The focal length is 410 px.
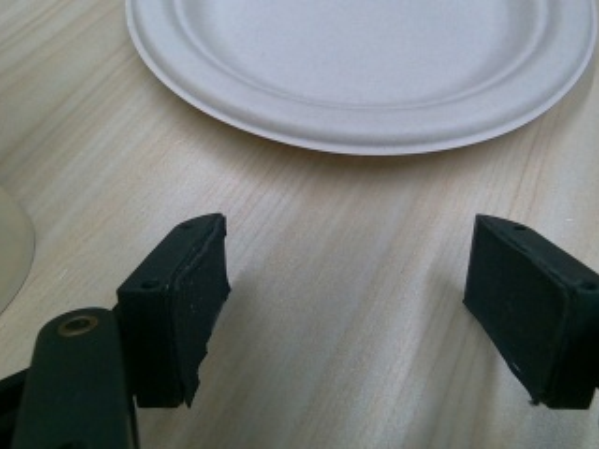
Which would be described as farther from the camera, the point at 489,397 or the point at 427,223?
the point at 427,223

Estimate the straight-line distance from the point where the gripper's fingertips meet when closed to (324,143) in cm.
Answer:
3.4

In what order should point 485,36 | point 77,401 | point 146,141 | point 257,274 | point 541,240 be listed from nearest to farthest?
point 77,401, point 541,240, point 257,274, point 146,141, point 485,36

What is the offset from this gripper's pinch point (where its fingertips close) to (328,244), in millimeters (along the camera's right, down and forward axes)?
(-5, -2, 4)

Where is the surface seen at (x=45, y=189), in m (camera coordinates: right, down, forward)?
(-0.078, -0.011, 0.128)

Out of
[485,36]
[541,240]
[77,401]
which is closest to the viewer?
[77,401]

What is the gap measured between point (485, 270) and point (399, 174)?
50mm

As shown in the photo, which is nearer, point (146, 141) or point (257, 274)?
point (257, 274)

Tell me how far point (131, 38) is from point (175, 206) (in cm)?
7.0

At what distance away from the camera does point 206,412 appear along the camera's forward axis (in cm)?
9.7

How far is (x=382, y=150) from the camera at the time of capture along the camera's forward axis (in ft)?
0.395

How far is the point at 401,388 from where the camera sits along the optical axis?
9.8cm

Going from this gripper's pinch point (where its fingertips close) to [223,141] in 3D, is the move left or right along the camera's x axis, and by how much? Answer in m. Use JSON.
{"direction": "left", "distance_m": 0.039}

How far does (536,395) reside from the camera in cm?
7.1

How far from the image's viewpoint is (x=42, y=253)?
118mm

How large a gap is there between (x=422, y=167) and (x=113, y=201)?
0.317 feet

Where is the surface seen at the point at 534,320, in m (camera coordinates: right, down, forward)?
(0.042, 0.017, 0.071)

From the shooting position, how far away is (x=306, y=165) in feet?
0.428

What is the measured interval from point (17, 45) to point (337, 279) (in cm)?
15.5

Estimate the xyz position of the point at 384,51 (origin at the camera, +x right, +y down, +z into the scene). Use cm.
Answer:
(3.3, -6.7, 15.5)

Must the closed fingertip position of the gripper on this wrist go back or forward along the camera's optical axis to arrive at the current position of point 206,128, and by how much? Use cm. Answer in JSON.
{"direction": "forward", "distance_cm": 2.6}

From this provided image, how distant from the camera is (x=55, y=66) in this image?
6.09 inches

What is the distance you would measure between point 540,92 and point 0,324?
0.571 ft

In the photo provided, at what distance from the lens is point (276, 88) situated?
0.480 feet

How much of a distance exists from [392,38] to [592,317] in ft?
0.429

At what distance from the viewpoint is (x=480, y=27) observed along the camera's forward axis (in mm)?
161
